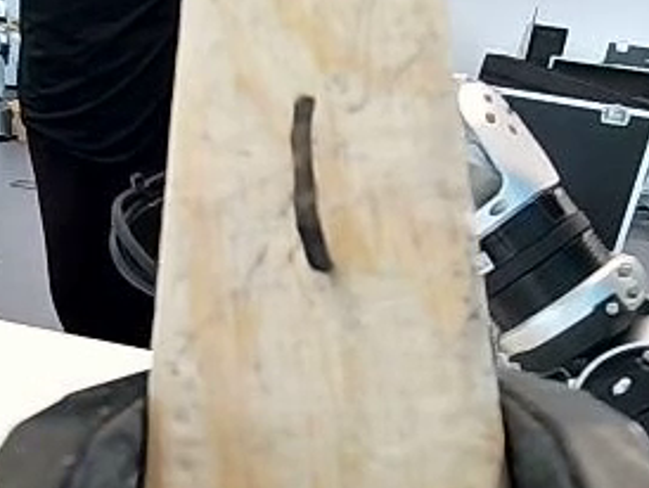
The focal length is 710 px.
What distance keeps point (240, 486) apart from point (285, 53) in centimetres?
5.1

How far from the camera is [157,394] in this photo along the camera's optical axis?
7.7 centimetres

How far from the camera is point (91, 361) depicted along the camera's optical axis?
641mm

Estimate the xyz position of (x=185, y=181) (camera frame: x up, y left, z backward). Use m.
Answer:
(0.007, 0.016, -0.085)

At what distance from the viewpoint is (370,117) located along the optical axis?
87 millimetres

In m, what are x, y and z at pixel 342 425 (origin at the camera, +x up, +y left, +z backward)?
(-0.019, -0.002, -0.075)

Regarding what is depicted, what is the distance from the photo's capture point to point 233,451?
0.244 ft

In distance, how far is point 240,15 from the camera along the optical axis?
91 millimetres

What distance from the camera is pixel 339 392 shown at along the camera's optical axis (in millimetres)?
76

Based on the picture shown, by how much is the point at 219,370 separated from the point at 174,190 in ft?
0.07

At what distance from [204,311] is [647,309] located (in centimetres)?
26.4

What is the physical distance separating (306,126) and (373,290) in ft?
0.07

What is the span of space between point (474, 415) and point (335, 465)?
1.6 cm

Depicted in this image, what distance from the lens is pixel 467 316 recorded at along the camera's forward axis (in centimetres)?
7.9

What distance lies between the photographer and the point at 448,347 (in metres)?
0.08

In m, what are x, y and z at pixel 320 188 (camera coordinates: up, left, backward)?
(0.006, 0.000, -0.084)

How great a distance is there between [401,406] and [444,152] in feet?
0.10

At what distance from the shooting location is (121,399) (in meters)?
0.07
